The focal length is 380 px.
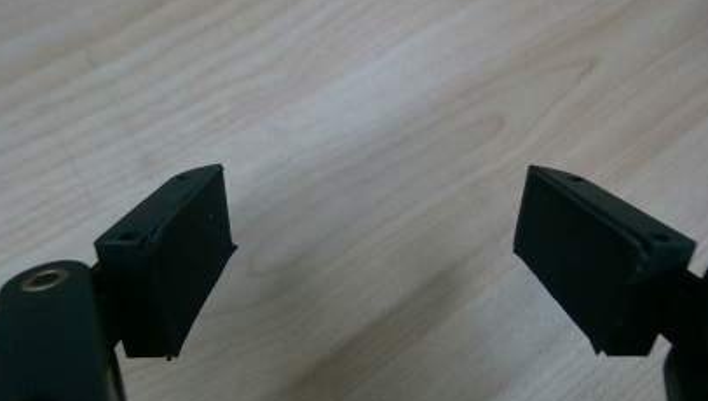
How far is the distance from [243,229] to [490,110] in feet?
0.325

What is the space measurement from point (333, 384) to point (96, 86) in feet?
0.446

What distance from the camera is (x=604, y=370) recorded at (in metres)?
0.114

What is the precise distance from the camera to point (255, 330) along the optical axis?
0.379ft

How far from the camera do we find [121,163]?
5.15 inches

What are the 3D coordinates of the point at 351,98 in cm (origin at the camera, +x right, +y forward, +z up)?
(-0.1, 14.1, 3.8)

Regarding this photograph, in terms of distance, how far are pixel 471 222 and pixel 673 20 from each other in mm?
129

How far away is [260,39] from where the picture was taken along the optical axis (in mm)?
149

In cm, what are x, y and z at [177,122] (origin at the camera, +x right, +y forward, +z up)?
(-6.4, 13.6, 2.8)

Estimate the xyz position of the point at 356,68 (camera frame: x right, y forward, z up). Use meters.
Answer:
(0.001, 0.145, 0.051)

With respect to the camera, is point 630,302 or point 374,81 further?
point 374,81

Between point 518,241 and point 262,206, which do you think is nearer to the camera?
point 518,241

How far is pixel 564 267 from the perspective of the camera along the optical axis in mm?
85

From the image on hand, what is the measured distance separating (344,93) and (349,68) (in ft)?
0.036

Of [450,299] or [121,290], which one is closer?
[121,290]

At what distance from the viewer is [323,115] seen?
0.138 m

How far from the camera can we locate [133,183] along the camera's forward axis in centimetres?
12.8

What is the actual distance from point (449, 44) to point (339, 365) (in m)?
0.125

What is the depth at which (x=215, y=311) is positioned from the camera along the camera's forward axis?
0.117m

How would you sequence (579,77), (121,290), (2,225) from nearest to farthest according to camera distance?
1. (121,290)
2. (2,225)
3. (579,77)

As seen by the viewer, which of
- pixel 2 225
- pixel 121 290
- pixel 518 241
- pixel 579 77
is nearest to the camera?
pixel 121 290

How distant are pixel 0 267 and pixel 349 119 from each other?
0.405 ft

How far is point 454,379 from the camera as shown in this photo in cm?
11.2
